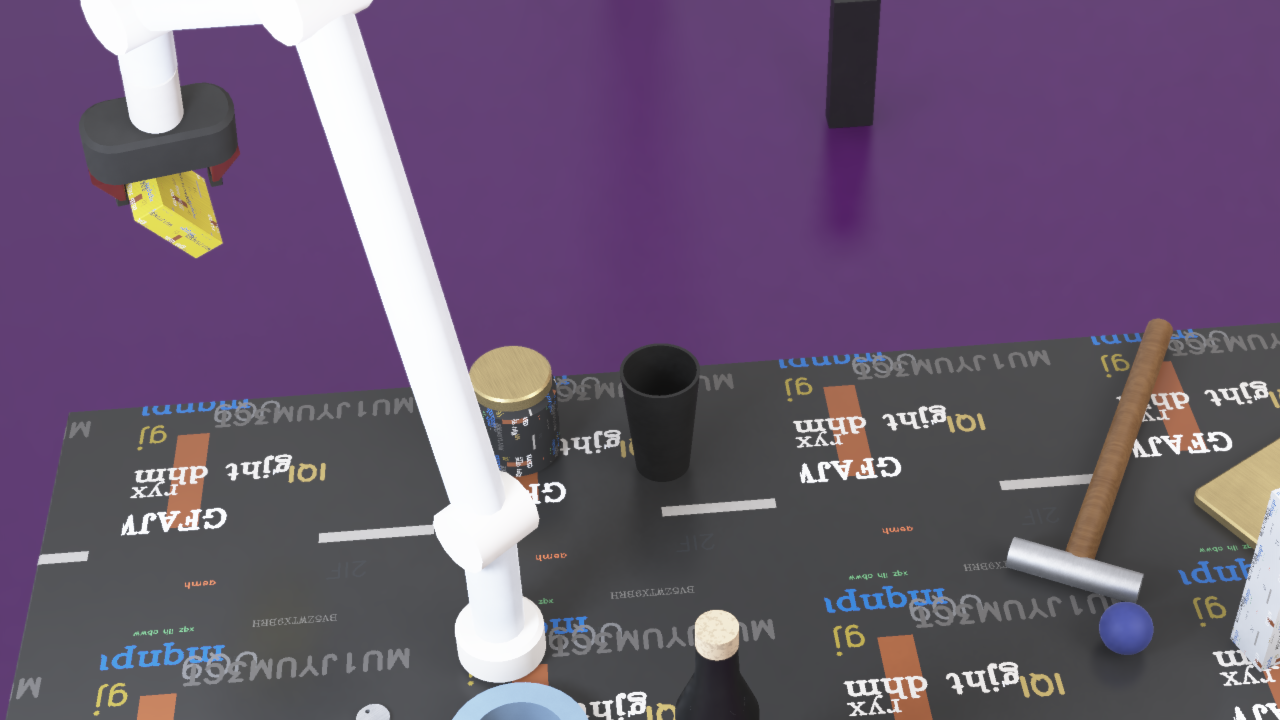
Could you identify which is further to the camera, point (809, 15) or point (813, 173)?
point (809, 15)

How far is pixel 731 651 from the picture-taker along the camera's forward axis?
4.238ft

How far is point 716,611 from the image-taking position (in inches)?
51.28

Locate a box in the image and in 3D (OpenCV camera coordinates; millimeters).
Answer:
(177,211), at (-375, -121, 1550)

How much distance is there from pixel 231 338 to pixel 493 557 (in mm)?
1659

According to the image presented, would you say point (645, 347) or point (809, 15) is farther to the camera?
point (809, 15)

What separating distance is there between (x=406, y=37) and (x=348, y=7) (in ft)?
8.010

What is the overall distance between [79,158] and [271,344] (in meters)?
0.652

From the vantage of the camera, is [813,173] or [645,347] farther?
[813,173]

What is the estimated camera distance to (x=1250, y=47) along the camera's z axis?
352.6cm

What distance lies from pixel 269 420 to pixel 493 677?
38.9cm

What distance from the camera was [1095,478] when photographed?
1.669m

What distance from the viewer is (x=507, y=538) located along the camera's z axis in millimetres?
1453

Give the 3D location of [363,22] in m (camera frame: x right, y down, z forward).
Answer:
(-0.533, -0.650, 3.678)

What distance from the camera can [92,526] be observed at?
169.4 cm

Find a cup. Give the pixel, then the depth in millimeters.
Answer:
(661, 416), 1646 millimeters

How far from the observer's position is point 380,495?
1.711m

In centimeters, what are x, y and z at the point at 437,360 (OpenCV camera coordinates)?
(-14.5, 0.0, 137.0)

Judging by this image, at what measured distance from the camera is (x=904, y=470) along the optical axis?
1715 millimetres
